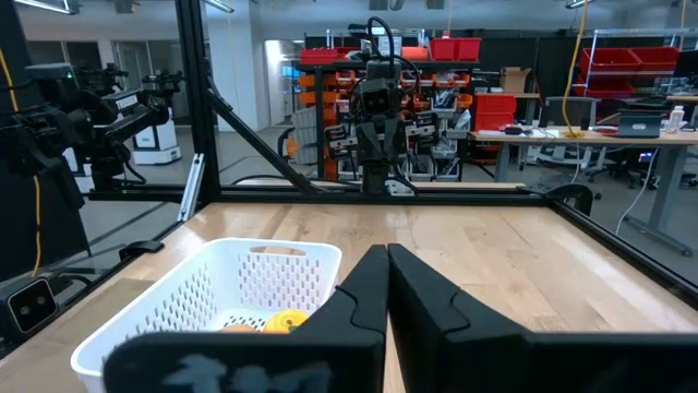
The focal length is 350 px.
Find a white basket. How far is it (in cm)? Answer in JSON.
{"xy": [233, 284], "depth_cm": 38.2}
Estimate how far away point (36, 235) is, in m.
1.834
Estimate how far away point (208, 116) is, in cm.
70.5
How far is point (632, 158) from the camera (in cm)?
357.9
